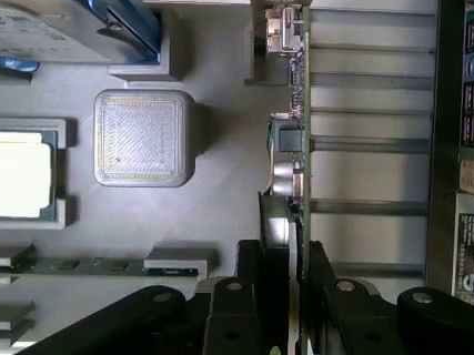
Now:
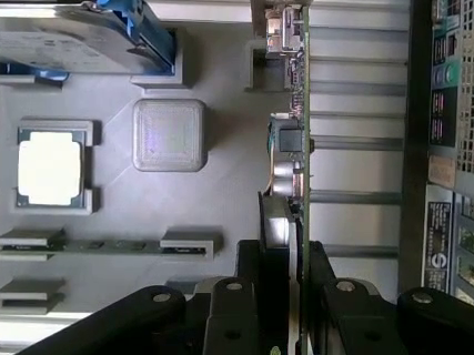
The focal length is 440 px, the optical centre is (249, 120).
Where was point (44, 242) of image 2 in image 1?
[8, 262]
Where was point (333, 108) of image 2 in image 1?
[345, 104]
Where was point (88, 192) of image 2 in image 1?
[60, 202]
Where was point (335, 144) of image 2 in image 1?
[348, 146]
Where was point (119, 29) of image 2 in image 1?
out of view
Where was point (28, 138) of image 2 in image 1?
out of view
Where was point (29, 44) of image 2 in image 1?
out of view
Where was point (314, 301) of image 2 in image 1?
on the gripper
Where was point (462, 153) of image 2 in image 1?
out of view
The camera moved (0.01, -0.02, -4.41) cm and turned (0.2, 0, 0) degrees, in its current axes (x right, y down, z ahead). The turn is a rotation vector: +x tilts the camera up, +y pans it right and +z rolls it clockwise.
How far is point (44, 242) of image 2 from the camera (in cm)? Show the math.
In image 1: (8, 262)
Lens distortion: small
Corrected for the turn = (8, 262) rotated by (-0.2, 0, 0) degrees = (8, 264)
Parallax in x = 8 − 44 = -36 px
Pixels from centre = 8 − 249 = -241 px
Depth = (focal length × move right − pixels from centre × move ahead) / parallax = (440 × 0.01 − (-241) × (-4.41)) / (-36) = (4.4 − 1062.81) / (-36) = -1058.41 / (-36) = 29.4 cm
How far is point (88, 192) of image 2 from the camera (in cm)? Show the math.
In image 1: (60, 202)
Lens distortion: small
Corrected for the turn = (60, 202) rotated by (-0.2, 0, 0) degrees = (60, 204)
Parallax in x = 60 − 88 = -28 px
Pixels from centre = 60 − 249 = -189 px
Depth = (focal length × move right − pixels from centre × move ahead) / parallax = (440 × 0.01 − (-189) × (-4.41)) / (-28) = (4.4 − 833.49) / (-28) = -829.09 / (-28) = 29.6 cm
